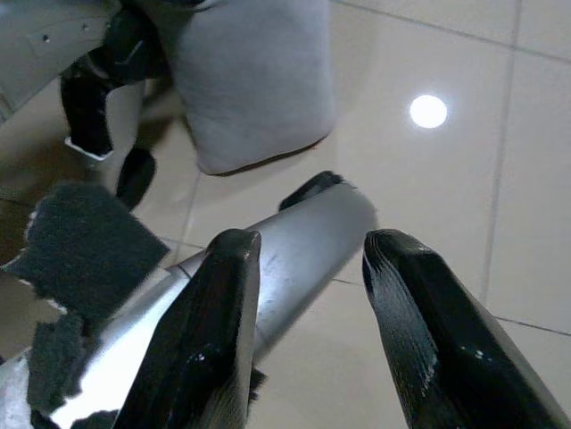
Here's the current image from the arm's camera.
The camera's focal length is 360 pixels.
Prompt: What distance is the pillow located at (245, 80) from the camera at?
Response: About 0.472 meters

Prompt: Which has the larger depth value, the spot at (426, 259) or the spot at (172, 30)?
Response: The spot at (172, 30)

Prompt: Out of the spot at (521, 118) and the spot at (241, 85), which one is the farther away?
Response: The spot at (521, 118)

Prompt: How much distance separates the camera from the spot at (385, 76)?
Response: About 0.717 meters

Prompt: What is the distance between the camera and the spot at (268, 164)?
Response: About 0.673 meters

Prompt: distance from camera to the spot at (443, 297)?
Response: About 0.065 meters

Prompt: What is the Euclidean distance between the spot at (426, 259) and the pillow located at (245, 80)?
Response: About 0.442 meters

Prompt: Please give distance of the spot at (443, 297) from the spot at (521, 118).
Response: About 0.836 meters

